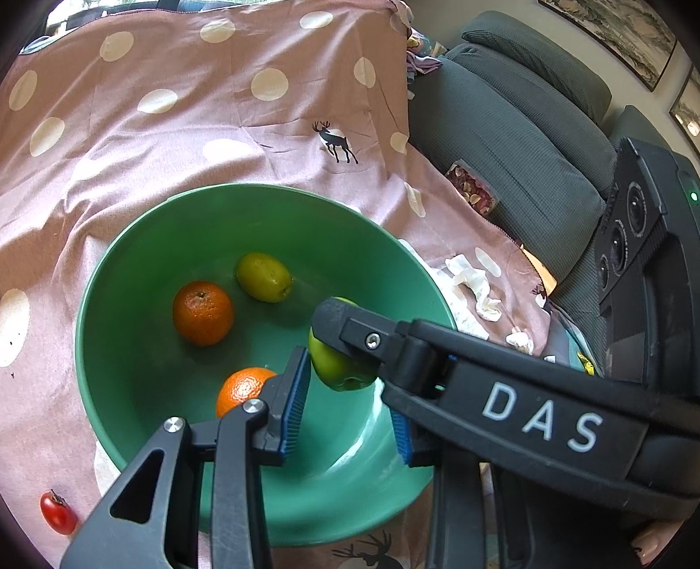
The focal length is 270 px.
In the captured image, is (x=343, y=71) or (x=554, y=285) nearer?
(x=343, y=71)

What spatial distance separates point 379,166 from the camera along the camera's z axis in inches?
18.15

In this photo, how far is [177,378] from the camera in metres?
0.137

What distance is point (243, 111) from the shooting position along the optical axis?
0.354 meters

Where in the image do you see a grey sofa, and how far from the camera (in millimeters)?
(519,143), 500 millimeters

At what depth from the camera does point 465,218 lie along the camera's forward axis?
1.671 feet

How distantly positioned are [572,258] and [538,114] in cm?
41.3

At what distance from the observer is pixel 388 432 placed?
151 millimetres

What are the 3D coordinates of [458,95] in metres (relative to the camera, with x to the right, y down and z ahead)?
(0.279, -0.491, 0.538)

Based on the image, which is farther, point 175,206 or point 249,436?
point 175,206

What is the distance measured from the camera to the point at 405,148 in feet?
1.704

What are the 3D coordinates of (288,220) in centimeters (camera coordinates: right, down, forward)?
(-4.5, -4.7, 19.2)

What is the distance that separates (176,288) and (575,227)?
0.721 meters

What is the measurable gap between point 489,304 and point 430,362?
0.316 meters

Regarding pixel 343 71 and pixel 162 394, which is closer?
pixel 162 394

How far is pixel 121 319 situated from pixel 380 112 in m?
0.554

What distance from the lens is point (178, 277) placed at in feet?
0.504

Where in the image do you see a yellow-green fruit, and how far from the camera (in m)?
[264,277], 0.186 m

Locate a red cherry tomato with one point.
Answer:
(57,511)

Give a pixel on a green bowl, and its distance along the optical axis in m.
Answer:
[128, 272], 0.110 m

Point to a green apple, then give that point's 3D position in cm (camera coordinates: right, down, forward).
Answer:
[339, 369], at (-0.4, 3.5, 10.9)

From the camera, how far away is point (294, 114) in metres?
0.391
